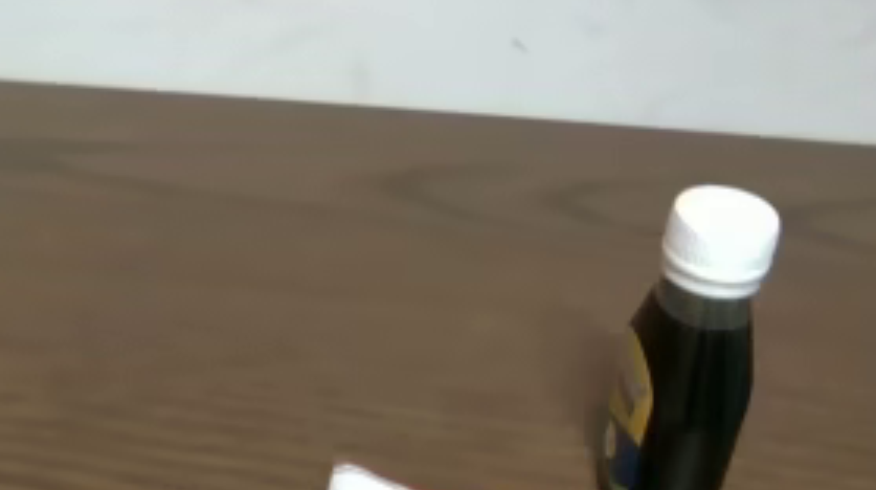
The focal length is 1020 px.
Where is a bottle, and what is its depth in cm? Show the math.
Location: (689, 343)
Opposite edges: (627, 346), (751, 380)
Apparent size = sqrt((751 - 627)^2 + (380 - 346)^2) = 129 px
True size: about 3.6 cm
Depth = focal length * true size / apparent size = 1020 * 3.6 / 129 = 28.5 cm
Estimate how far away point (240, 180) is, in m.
0.523
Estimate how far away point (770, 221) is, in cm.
27.1
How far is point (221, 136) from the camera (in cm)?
56.3
